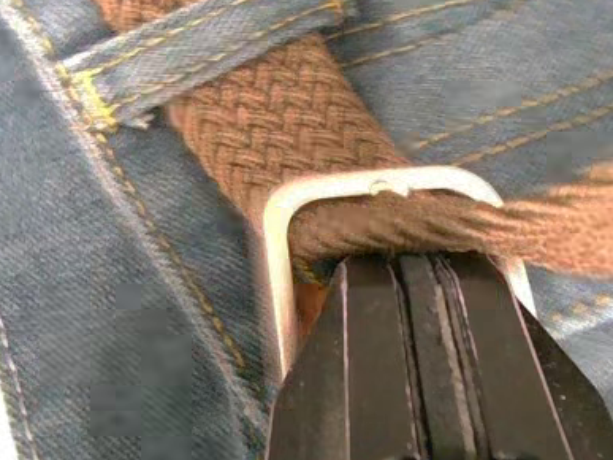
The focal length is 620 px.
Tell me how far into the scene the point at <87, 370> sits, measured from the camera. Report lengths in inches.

It's about 4.2 inches away.

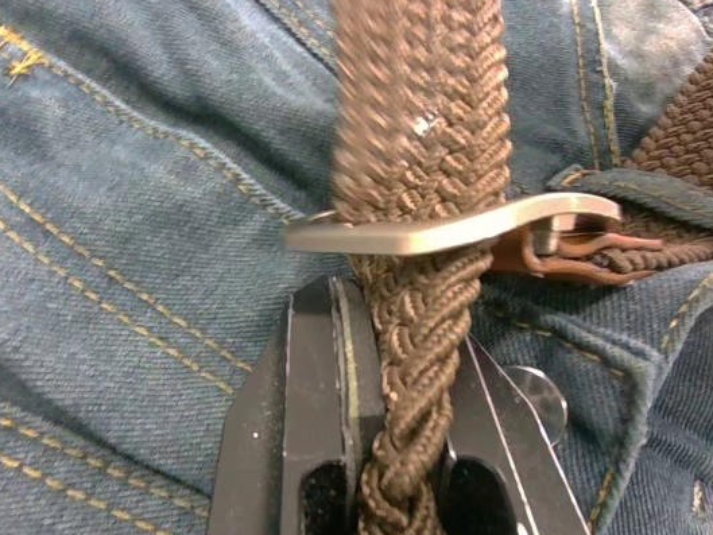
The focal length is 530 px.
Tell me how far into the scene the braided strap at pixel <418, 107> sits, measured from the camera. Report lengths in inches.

It's about 3.0 inches away.

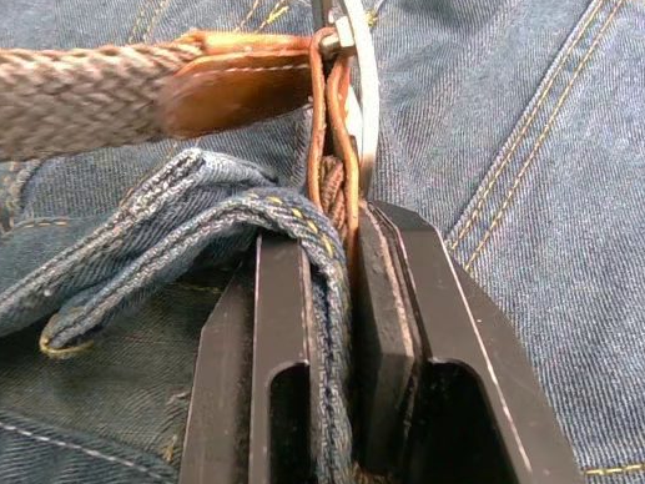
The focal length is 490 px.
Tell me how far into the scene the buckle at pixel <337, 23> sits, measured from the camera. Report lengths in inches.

It's about 3.4 inches away.

